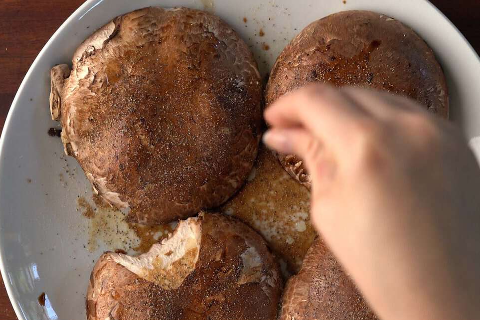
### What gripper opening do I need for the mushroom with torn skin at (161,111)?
It's about 10.6 cm across.

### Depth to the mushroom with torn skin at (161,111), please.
It's about 34.4 cm away.

